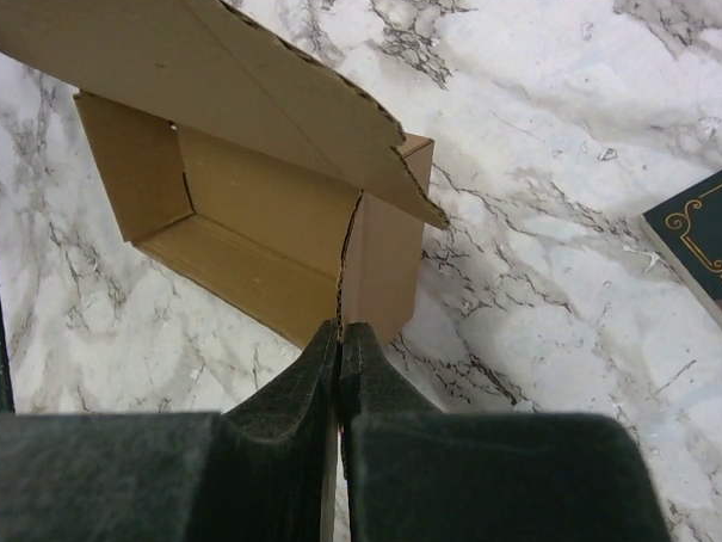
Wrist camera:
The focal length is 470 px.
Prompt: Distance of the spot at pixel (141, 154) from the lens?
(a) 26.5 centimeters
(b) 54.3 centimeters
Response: a

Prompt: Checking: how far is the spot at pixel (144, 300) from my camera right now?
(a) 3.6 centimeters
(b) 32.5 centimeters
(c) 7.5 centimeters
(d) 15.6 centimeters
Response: b

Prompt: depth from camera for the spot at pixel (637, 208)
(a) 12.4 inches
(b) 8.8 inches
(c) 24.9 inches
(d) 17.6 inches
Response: b

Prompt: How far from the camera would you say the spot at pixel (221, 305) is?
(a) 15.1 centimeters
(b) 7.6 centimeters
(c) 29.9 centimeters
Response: c

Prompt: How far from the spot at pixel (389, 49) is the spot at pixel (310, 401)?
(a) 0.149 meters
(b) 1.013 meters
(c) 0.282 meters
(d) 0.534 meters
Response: c

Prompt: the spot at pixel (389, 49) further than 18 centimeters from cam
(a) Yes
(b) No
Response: a

